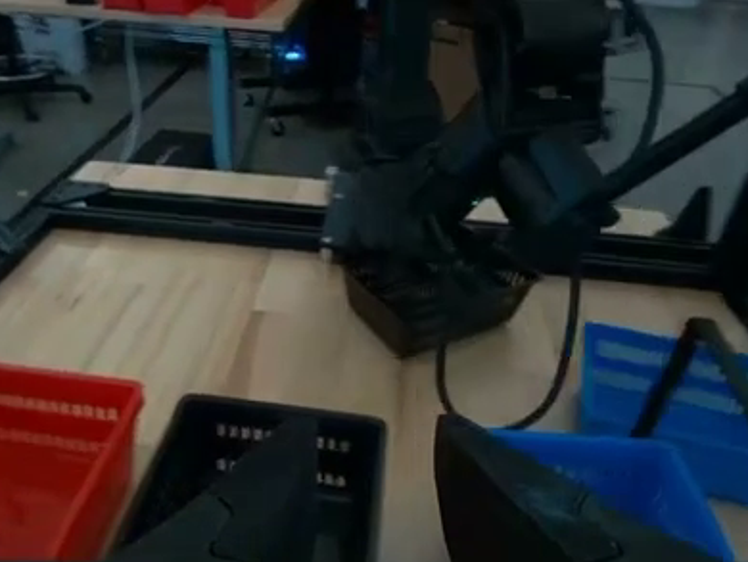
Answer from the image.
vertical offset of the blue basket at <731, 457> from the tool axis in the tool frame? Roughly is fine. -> In the end effector's frame, the vertical correction needed to align with the blue basket at <731, 457> is 6 inches down.
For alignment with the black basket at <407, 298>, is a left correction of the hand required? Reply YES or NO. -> NO
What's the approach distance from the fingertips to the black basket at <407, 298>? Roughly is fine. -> About 15 inches.
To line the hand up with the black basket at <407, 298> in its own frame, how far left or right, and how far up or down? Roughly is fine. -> It's 2 inches to the right and 3 inches down.
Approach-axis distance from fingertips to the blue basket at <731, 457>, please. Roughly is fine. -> Roughly 10 inches ahead of the tips.
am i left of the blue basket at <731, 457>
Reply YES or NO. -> YES
